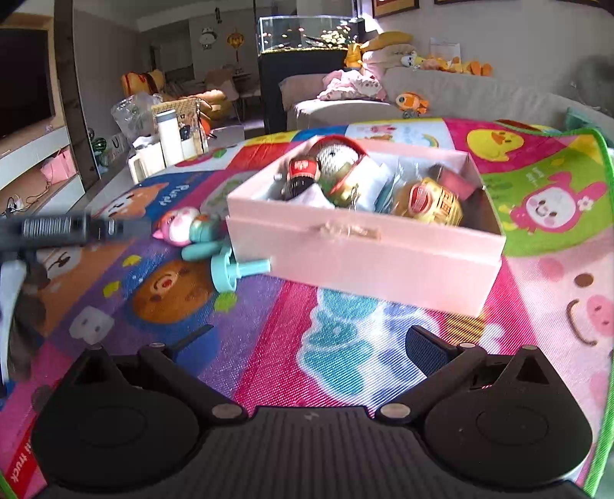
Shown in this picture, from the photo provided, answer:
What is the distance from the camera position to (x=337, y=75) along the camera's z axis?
184.4 centimetres

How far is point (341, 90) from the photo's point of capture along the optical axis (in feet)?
5.537

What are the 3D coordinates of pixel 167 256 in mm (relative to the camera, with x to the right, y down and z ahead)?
(-143, -3, 261)

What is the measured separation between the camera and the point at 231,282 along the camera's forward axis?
20.9 cm

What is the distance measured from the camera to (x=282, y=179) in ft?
0.874

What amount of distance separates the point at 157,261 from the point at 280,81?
7.564 ft

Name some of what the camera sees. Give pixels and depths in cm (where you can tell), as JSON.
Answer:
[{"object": "pink box", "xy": [368, 250], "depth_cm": 17.9}, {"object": "TV shelf", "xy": [30, 153]}, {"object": "grey sofa", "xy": [441, 96], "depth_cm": 118.6}, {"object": "white bottle", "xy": [170, 136], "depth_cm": 72.2}]

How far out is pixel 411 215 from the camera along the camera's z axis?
18.5 centimetres

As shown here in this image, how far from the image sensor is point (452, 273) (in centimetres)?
16.5

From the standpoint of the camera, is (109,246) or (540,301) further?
(109,246)

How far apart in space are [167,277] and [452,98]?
1.447 meters

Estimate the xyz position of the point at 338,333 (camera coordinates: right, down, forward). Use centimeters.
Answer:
(1.8, 4.8, 18.1)

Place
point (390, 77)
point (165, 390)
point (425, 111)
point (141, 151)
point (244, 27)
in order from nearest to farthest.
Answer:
1. point (165, 390)
2. point (141, 151)
3. point (425, 111)
4. point (390, 77)
5. point (244, 27)

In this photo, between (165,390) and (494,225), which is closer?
(165,390)

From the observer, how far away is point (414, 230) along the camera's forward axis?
160mm

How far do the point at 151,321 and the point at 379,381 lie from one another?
16.9cm

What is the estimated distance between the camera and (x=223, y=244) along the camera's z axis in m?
0.237

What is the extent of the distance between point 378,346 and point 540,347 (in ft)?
0.399
